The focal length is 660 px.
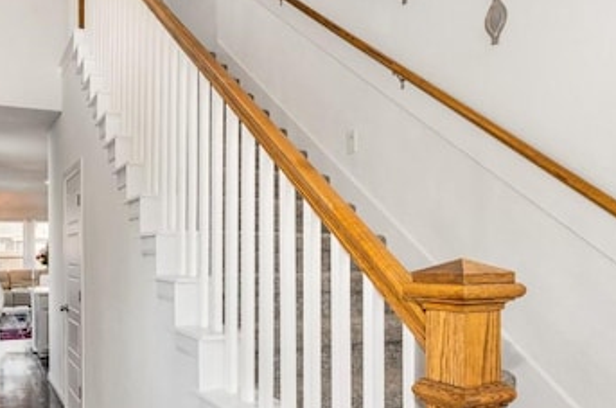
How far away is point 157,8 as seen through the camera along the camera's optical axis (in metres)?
2.53

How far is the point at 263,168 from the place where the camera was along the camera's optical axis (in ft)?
5.31

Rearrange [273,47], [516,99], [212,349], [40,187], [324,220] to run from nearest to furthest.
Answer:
[324,220]
[212,349]
[516,99]
[273,47]
[40,187]

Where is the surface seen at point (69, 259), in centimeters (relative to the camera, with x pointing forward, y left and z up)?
(494, 172, -42)

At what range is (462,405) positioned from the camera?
2.85 ft

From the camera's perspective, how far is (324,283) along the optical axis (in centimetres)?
262

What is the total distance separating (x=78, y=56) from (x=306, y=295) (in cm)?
338

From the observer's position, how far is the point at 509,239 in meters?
2.28

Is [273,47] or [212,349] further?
[273,47]

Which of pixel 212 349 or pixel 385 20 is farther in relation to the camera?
pixel 385 20

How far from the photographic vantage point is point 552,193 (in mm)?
2127

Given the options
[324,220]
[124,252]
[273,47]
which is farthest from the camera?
[273,47]

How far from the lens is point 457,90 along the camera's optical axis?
2.59 metres

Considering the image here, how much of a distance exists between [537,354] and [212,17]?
3.58m

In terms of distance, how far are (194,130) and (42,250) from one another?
608 inches

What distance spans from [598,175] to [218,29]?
335cm

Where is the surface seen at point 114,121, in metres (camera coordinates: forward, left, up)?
(3.19, 0.89, 0.37)

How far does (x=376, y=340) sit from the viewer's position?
3.71 feet

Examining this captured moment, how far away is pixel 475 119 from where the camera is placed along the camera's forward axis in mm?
2350

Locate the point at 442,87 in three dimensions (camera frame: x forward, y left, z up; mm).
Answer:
(2670, -549, 469)

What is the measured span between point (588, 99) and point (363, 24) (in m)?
1.39

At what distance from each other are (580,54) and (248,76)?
99.2 inches

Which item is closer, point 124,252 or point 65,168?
point 124,252
